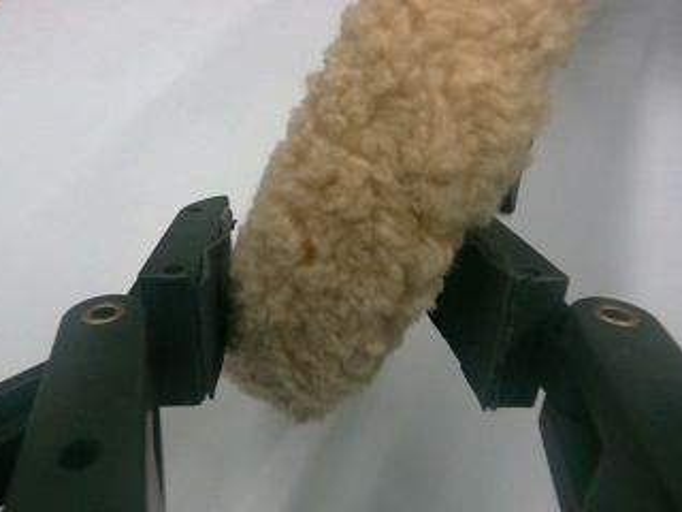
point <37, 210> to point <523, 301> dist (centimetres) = 20.7
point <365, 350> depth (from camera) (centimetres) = 8.5
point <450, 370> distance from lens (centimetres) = 15.9
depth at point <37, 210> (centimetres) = 19.8
